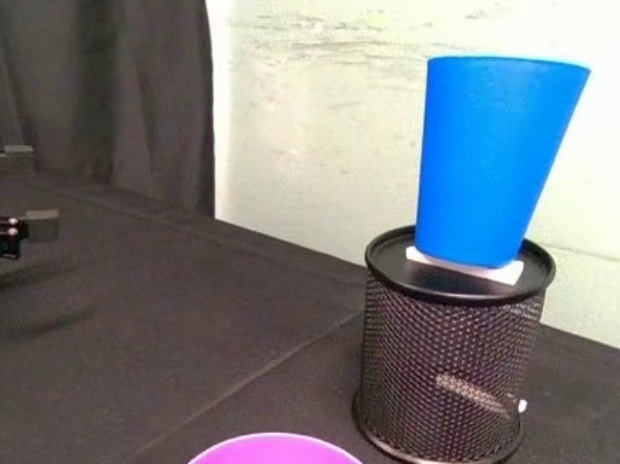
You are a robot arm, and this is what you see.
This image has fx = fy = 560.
the blue cup estimated length (millimeters): 82
